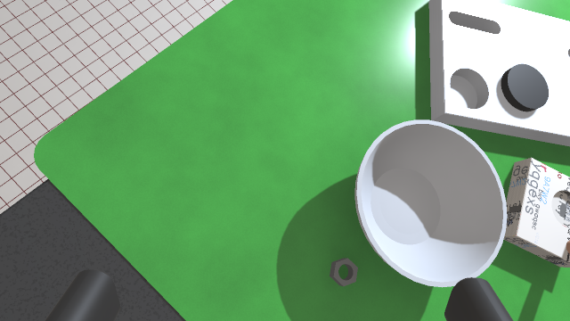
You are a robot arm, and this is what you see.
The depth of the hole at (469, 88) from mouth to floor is 1.3 cm.
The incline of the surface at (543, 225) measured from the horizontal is 0 degrees.
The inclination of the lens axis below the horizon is 71 degrees.
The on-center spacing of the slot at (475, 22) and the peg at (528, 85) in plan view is 6.9 cm.
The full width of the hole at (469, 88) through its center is 3.6 cm.
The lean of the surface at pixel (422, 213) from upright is 90 degrees.
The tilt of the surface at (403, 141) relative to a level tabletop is 59 degrees.
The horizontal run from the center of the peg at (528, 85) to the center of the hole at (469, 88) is 5.1 cm.
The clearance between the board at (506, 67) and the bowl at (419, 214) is 2.8 cm.
